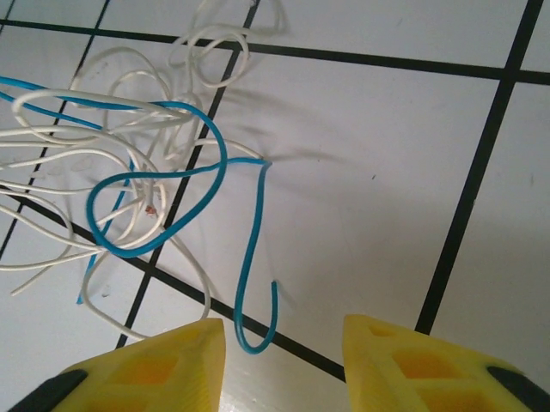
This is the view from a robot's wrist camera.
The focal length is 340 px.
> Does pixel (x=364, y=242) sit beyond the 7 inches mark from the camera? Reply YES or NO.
NO.
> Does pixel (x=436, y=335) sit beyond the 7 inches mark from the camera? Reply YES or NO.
NO.
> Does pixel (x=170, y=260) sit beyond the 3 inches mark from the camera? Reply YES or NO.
YES.
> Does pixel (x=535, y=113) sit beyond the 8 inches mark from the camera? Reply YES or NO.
NO.
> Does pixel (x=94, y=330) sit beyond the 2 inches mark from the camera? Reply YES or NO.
YES.
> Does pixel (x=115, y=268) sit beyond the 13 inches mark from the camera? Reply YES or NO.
NO.
